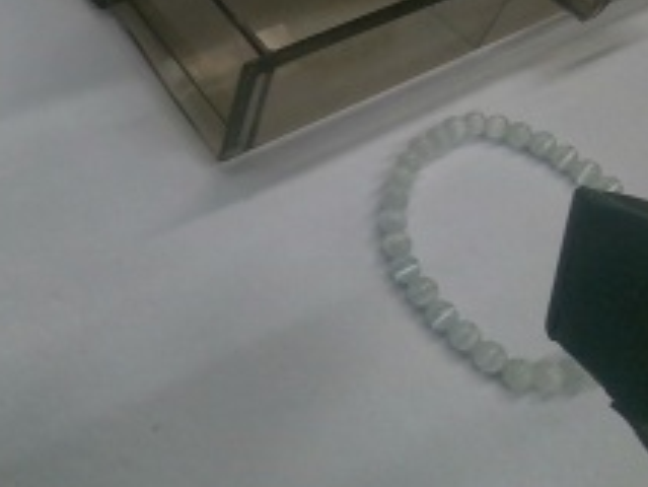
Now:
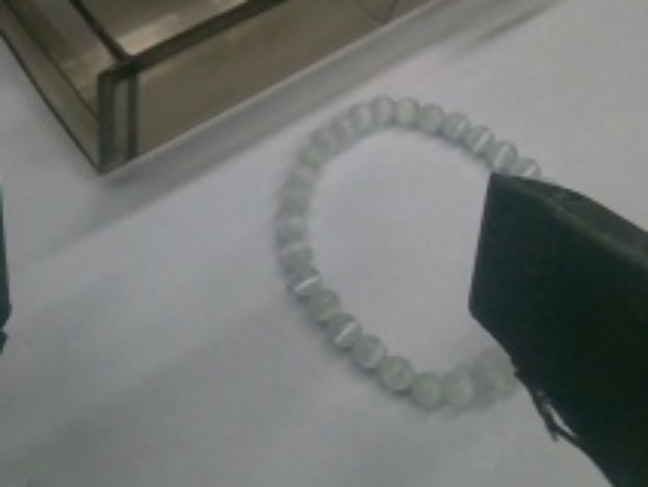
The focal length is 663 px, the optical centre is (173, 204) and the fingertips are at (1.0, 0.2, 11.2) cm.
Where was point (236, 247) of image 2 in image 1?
[338, 235]
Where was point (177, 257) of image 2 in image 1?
[287, 240]
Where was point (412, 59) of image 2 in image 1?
[500, 82]
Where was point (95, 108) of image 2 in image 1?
[226, 99]
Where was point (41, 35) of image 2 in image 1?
[164, 34]
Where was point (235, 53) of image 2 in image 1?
[340, 64]
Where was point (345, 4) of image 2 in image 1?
[439, 29]
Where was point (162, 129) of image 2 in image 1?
[276, 126]
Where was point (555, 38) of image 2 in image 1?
[635, 72]
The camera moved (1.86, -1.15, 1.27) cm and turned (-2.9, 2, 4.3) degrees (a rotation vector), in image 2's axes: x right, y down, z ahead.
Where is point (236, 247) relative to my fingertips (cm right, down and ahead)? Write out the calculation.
Match in image 1: (338, 235)
Lens distortion: small
Without the rotation = (338, 235) rotated by (2.9, -2, -4.3) degrees = (314, 190)
Parallax in x = 314 - 236 = 78 px
Pixels from centre = 314 - 173 = 141 px
Depth = (focal length * move right - pixels from centre * move ahead) / parallax = (663 * 1.86 - 141 * 1.27) / 78 = (1233.18 - 179.07) / 78 = 1054.11 / 78 = 13.5 cm
Right of the camera = (x - centre x) * depth / focal length = (236 - 173) * 13.5 / 663 = 1.3 cm
Down from the camera = (y - centre y) * depth / focal length = (247 - 204) * 13.5 / 663 = 0.9 cm
From the fingertips = (right, down, depth) - fingertips = (1.3, 0.9, 13.5) - (1.0, 0.2, 11.2) = (0.3, 0.7, 2.3) cm
Is that point where the fingertips would close? no
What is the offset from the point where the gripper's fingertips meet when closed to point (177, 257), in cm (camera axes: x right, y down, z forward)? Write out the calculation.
Match in image 1: (287, 240)
Lens distortion: small
Without the rotation = (287, 240) rotated by (2.9, -2, -4.3) degrees = (264, 199)
Parallax in x = 264 - 177 = 87 px
Pixels from centre = 264 - 173 = 91 px
Depth = (focal length * move right - pixels from centre * move ahead) / parallax = (663 * 1.86 - 91 * 1.27) / 87 = (1233.18 - 115.57) / 87 = 1117.61 / 87 = 12.8 cm
Right of the camera = (x - centre x) * depth / focal length = (177 - 173) * 12.8 / 663 = 0.1 cm
Down from the camera = (y - centre y) * depth / focal length = (257 - 204) * 12.8 / 663 = 1.0 cm
From the fingertips = (right, down, depth) - fingertips = (0.1, 1.0, 12.8) - (1.0, 0.2, 11.2) = (-0.9, 0.8, 1.6) cm
Is that point where the fingertips would close? maybe
